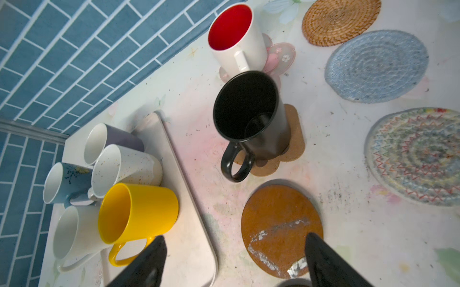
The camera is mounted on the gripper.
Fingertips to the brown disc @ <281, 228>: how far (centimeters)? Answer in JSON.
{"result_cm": 15}

